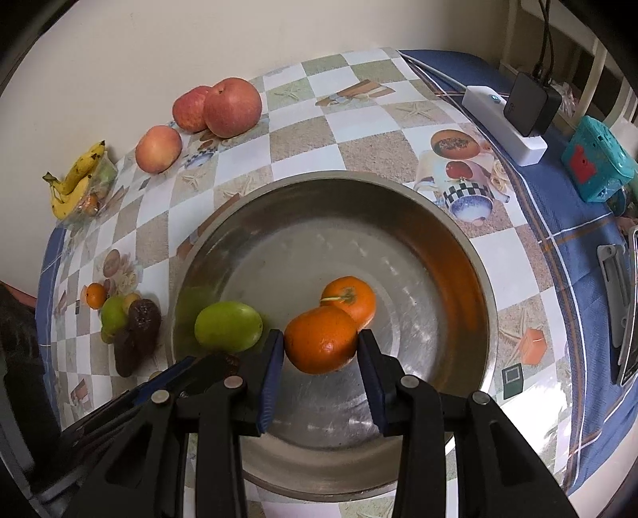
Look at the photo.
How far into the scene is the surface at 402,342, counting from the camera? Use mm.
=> About 163 millimeters.
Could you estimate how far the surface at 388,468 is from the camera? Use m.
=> Roughly 0.117 meters from the viewpoint.
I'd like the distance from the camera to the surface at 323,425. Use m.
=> The depth is 0.156 meters.
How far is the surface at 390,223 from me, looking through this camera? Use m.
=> 0.178 meters.
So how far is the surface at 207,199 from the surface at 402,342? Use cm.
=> roughly 23.1 centimeters
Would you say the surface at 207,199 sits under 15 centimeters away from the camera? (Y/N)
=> N
